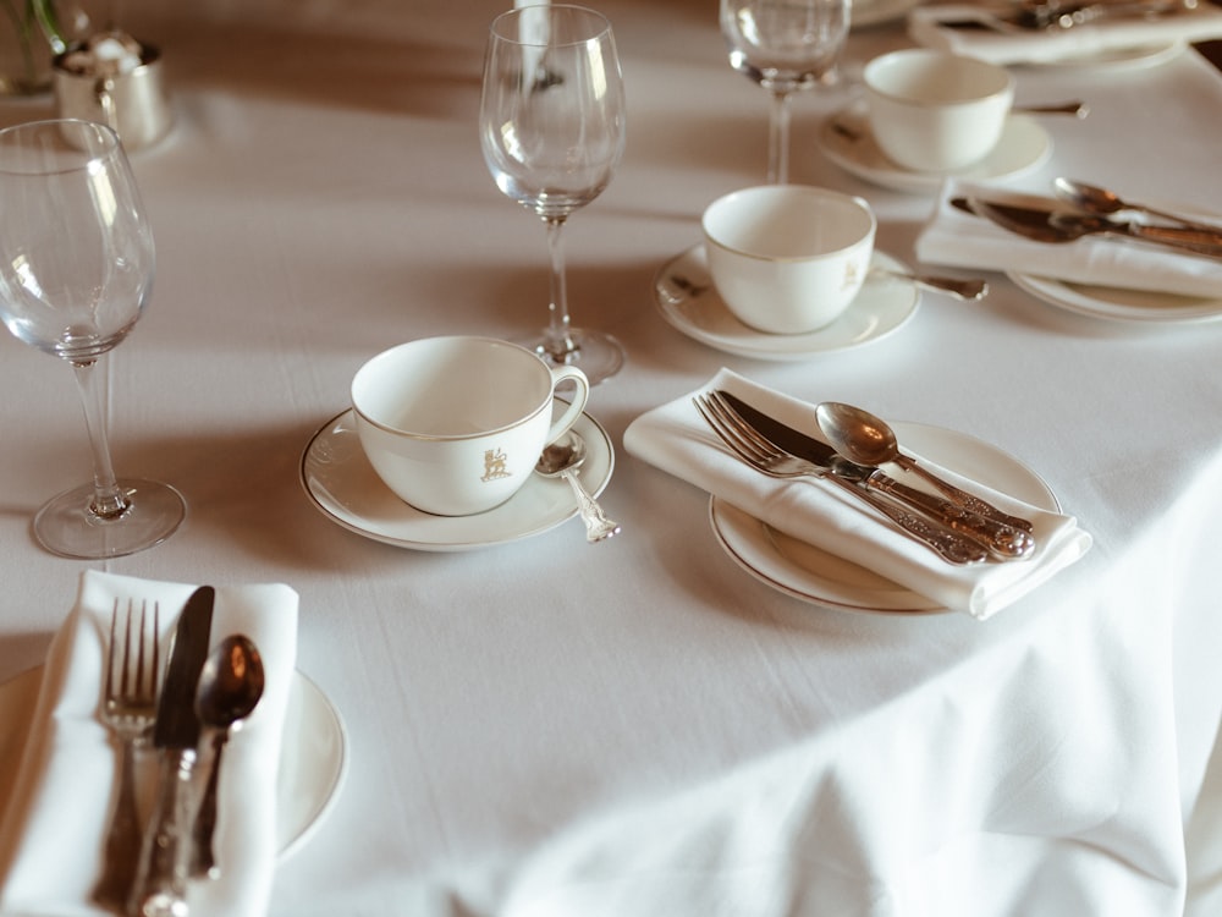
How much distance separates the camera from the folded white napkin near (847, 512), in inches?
36.6 in
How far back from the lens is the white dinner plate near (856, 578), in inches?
36.2 in
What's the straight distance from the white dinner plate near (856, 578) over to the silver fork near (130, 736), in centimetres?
33.5 cm
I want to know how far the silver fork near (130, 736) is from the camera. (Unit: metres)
0.817 m
